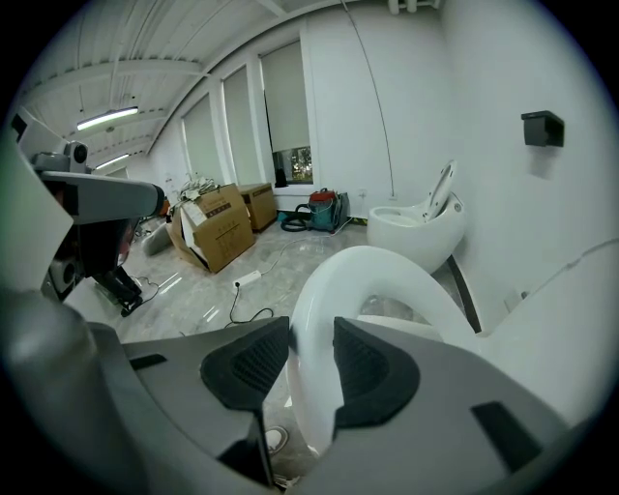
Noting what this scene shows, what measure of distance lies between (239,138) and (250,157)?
1.357ft

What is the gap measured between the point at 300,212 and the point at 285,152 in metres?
0.983

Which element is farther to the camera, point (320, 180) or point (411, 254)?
point (320, 180)

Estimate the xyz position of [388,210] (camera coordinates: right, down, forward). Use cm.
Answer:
(64.5, -28.2, 111.1)

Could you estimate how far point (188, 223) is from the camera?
89.2cm

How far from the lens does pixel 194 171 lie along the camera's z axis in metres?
2.754

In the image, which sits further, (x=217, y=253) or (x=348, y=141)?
(x=348, y=141)

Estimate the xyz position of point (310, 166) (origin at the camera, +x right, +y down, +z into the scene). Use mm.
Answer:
(7, -1108, 1943)

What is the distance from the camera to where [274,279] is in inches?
42.79

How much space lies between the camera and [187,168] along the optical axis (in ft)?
8.843

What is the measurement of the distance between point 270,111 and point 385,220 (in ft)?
7.438

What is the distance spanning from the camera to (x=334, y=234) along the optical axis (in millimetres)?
1627

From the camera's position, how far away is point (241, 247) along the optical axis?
4.642 ft

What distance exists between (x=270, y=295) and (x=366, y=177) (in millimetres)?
1524

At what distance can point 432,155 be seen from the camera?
3.376ft

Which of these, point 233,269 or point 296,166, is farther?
point 296,166

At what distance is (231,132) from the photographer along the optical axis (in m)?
2.019
